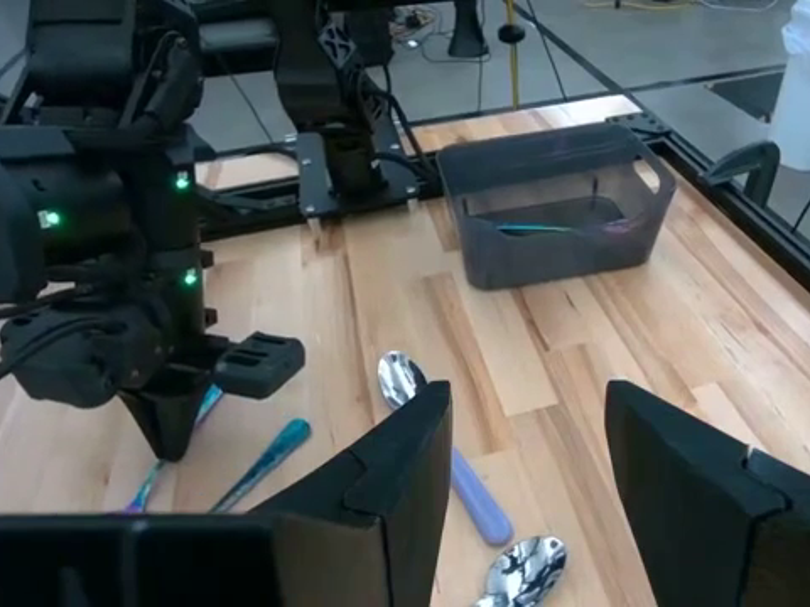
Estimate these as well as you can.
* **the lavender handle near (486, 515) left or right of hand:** left
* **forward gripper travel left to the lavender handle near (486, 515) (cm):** 17.6
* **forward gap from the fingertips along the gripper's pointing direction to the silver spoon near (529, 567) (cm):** 13.7
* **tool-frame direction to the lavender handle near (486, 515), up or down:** down
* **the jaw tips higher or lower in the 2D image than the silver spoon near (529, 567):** higher
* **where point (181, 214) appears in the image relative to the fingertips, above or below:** above
